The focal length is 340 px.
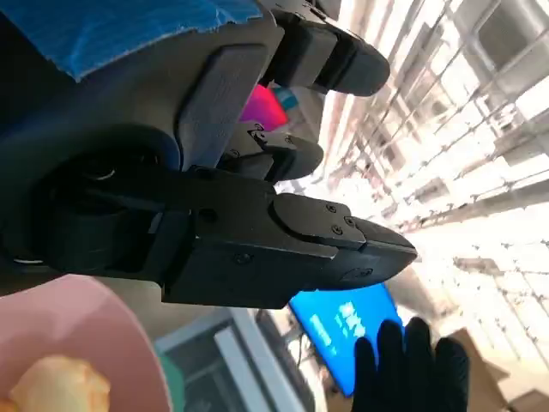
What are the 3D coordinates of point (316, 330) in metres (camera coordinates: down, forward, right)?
(0.411, 1.126, 0.143)

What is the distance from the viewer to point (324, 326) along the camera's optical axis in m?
1.131

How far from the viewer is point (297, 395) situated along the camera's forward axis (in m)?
1.041

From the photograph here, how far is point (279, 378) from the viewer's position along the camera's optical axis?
3.321ft

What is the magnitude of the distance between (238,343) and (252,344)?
0.044 m

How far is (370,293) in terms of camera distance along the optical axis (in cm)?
116.4

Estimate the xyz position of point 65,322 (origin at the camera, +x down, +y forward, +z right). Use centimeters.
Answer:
(11.4, 33.3, -20.8)

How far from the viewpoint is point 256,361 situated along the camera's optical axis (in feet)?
3.379

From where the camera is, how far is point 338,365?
1.120m

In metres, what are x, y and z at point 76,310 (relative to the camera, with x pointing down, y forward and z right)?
(0.103, 0.338, -0.199)

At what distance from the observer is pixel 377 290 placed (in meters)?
1.169

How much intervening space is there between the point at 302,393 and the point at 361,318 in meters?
0.312

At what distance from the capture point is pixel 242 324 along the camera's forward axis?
1058mm

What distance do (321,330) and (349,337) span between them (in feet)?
0.336

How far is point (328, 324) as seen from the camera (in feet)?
3.719
